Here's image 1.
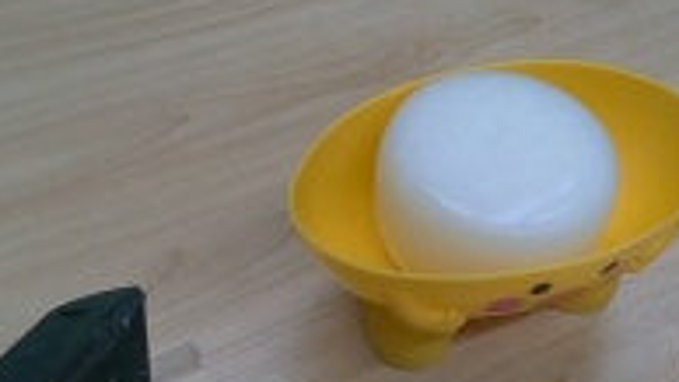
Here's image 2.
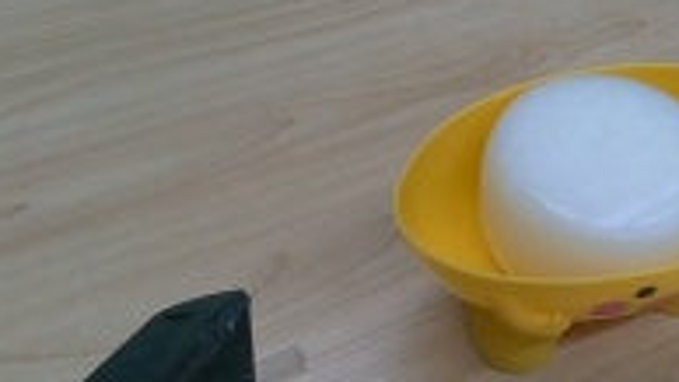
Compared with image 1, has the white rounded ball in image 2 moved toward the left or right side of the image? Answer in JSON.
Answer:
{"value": "right"}
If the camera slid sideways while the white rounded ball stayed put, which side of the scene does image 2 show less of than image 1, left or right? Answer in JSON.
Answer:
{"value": "right"}
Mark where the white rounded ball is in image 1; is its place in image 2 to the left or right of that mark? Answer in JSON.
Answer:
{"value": "right"}
